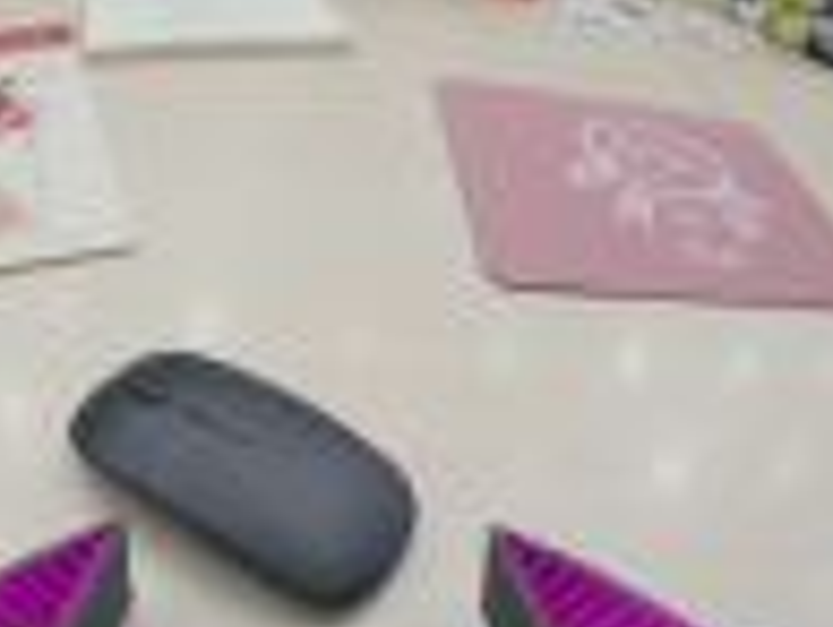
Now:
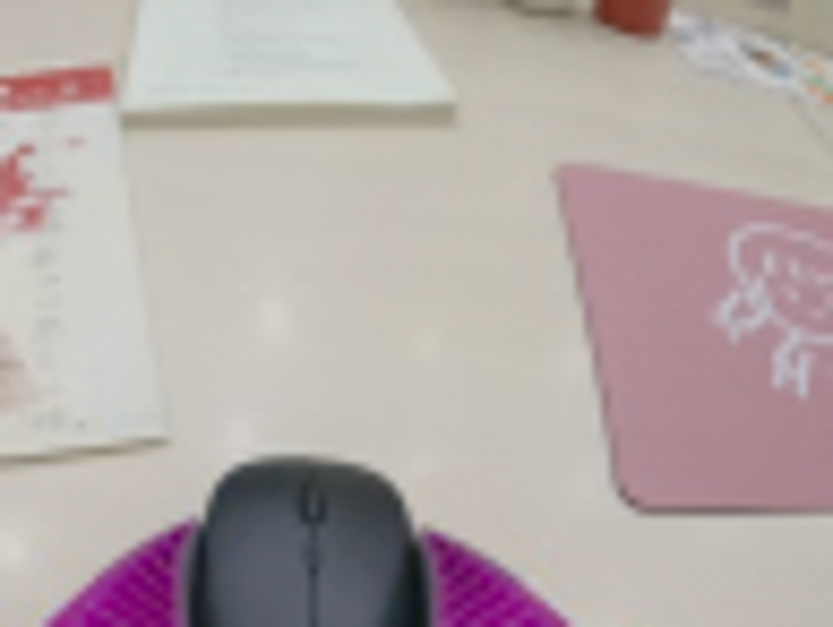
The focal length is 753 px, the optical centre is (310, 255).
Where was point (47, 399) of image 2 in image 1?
[45, 227]
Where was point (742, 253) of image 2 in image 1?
[594, 135]
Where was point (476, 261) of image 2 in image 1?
[369, 139]
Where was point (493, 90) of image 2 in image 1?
[385, 32]
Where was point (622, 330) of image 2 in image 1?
[486, 180]
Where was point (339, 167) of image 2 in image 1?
[259, 84]
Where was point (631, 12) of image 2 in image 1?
out of view
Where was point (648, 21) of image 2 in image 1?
out of view
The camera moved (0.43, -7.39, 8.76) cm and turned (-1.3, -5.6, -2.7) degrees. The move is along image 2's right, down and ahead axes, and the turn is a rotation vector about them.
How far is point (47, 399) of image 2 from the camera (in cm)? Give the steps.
Match in image 1: (45, 227)
Lens distortion: too large to triangulate
Depth ~ 24.5 cm
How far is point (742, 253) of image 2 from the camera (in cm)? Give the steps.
Match in image 1: (594, 135)
Lens distortion: too large to triangulate
Depth ~ 33.7 cm
